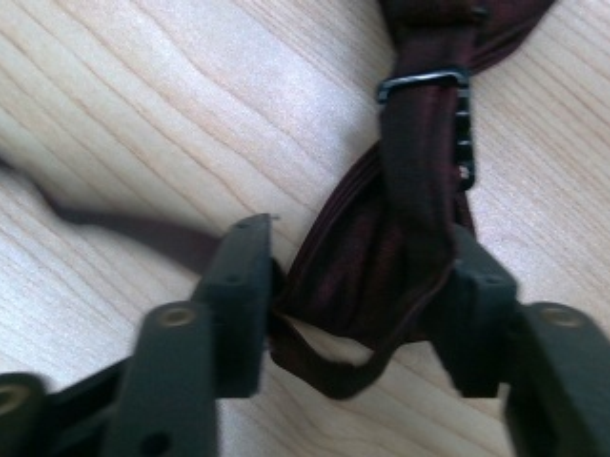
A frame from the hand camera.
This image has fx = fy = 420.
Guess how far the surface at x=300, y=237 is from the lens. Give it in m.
0.101 m
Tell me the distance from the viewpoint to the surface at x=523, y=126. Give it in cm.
11.1 cm
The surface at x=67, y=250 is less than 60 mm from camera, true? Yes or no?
no
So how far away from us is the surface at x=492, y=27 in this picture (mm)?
88 mm
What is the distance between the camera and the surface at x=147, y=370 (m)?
0.056 m
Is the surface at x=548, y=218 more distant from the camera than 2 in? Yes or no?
yes
